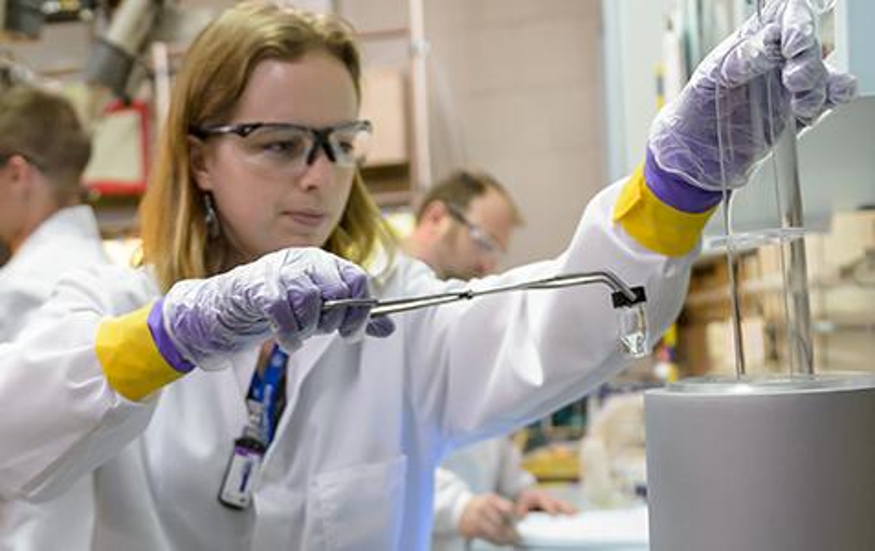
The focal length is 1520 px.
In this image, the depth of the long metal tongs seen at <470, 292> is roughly 1.047 m.
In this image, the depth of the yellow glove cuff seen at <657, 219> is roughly 1.150 m.
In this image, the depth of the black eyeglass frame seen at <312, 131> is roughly 1.273 m.
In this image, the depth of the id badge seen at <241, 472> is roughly 1.297 m.
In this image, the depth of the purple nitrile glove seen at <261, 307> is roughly 1.076 m.
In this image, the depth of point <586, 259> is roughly 1.201 m.
